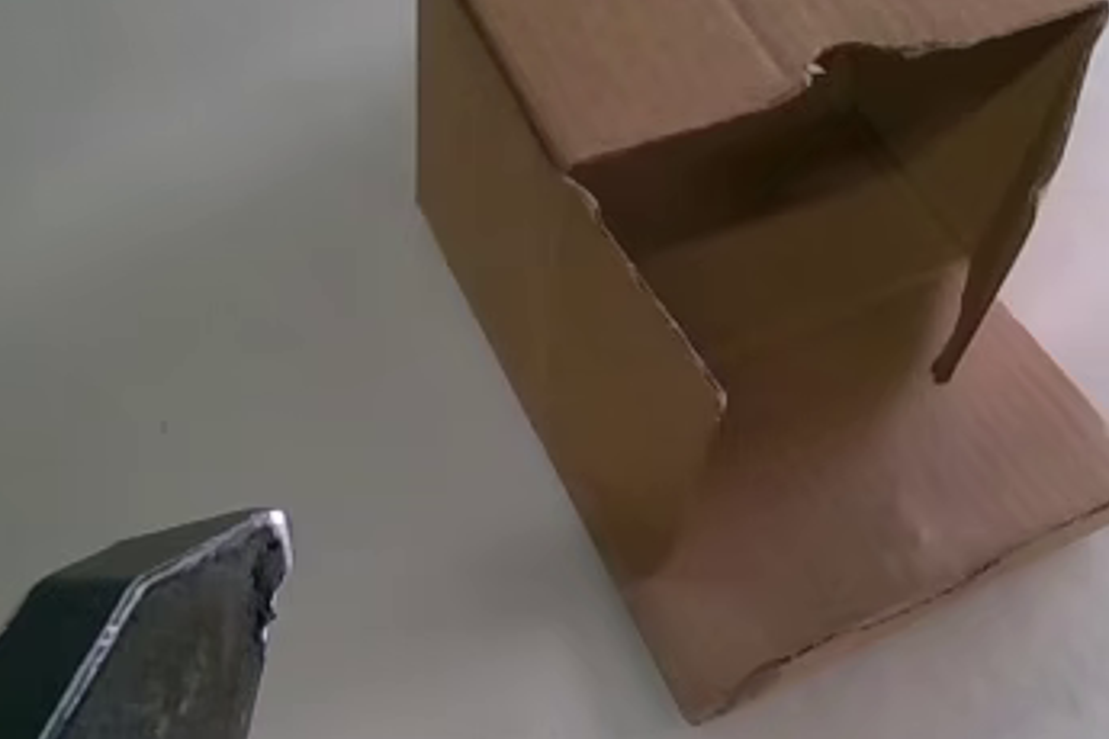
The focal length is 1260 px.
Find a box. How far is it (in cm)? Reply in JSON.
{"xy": [757, 46], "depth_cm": 18.4}
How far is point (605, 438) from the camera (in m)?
0.196
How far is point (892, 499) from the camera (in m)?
0.219
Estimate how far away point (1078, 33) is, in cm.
19.6
